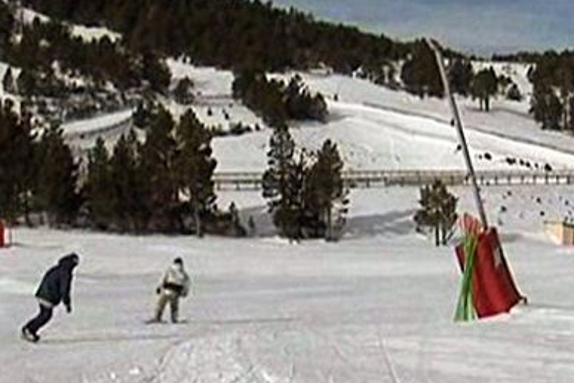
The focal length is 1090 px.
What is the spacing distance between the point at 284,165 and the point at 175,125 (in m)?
8.93

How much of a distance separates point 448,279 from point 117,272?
32.2 ft

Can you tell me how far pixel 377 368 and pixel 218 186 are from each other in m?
54.9

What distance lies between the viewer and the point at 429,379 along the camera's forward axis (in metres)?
12.3

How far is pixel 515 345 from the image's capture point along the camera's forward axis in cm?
1450

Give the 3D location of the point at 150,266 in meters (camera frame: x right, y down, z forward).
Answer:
(-4.28, 2.35, 34.14)

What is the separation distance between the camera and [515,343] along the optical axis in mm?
14628

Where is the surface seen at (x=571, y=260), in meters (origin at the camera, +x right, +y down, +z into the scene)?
(9.88, 2.39, 37.77)

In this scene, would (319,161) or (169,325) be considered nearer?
(169,325)

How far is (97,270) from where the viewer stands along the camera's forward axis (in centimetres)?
3280

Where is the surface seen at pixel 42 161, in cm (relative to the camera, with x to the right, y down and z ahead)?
(-1207, -150, 5363)

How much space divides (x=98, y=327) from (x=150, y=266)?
15.5 metres

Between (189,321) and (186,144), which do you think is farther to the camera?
(186,144)

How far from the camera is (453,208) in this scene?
60.1 m

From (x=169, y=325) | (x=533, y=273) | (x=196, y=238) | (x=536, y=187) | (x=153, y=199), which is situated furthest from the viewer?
(x=536, y=187)

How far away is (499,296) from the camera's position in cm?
1938

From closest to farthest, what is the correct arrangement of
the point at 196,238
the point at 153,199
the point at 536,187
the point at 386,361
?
1. the point at 386,361
2. the point at 196,238
3. the point at 153,199
4. the point at 536,187

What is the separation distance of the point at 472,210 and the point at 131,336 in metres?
52.1

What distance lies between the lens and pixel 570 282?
28.6 metres

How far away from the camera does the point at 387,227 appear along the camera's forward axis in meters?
62.7

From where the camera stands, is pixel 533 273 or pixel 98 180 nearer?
pixel 533 273

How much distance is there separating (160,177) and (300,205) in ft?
25.1

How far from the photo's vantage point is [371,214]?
65.0 meters
